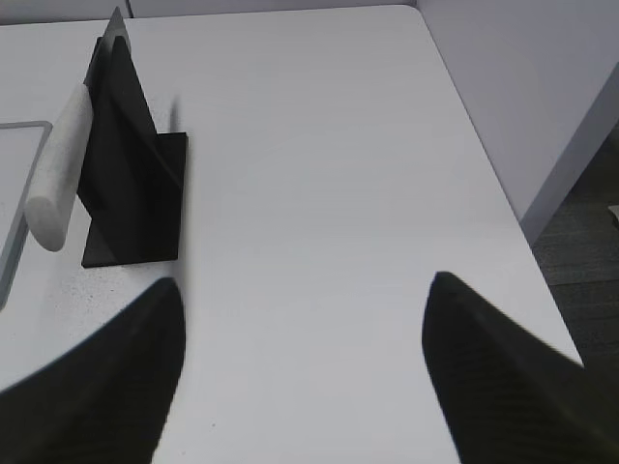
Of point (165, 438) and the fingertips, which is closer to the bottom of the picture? point (165, 438)
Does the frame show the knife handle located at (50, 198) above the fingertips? yes
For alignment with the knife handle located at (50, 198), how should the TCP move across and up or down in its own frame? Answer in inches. 5.4in left, 1.0in down
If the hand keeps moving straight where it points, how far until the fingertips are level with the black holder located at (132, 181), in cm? 27.2cm
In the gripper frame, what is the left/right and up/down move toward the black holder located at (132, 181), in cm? 13.9cm left, 6.4cm down
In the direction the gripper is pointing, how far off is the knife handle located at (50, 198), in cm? 14.3cm
